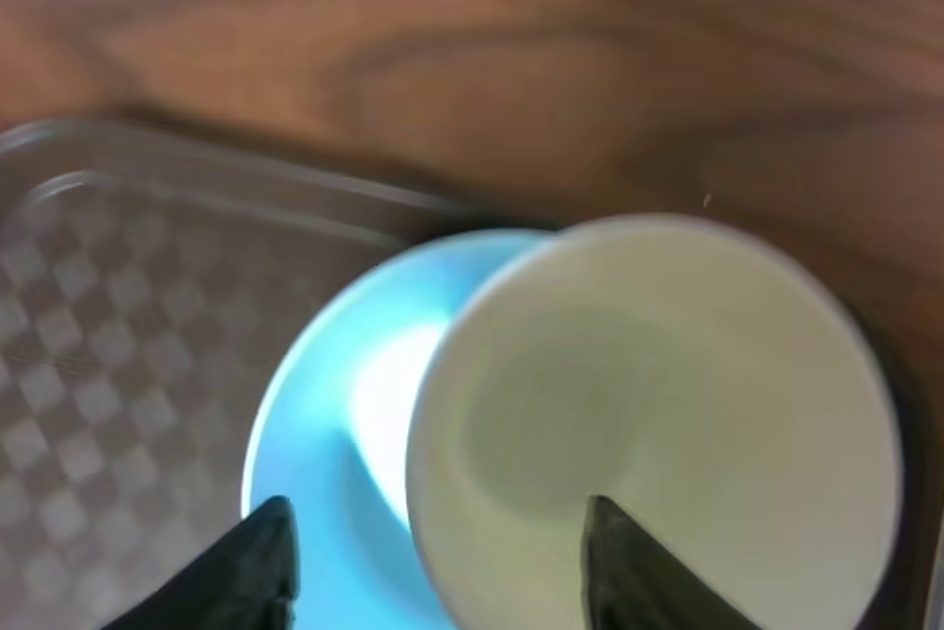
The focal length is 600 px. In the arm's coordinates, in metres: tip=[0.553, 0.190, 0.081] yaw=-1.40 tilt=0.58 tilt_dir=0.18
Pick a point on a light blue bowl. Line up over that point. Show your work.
Light blue bowl: pixel (370, 616)
Spot straight below the gripper: (434, 491)
Error right in the picture ~ -0.016 m
Error up in the picture ~ -0.029 m
Picture right, in the arm's axes = (cos(yaw), sin(yaw)) = (cos(-1.40), sin(-1.40)) = (0.170, -0.985)
Picture up, in the arm's axes = (-sin(yaw), cos(yaw)) = (0.985, 0.170)
Move = error right * picture right + error up * picture up = -0.016 * (0.170, -0.985) + (-0.029) * (0.985, 0.170) = (-0.031, 0.011) m
Goal = tip + move = (0.553, 0.190) + (-0.031, 0.011) = (0.522, 0.201) m
Length of the move = sqrt((-0.031)**2 + 0.011**2) = 0.033 m
Lined up already (within 0.02 m)? 0.033 >= 0.02, so no
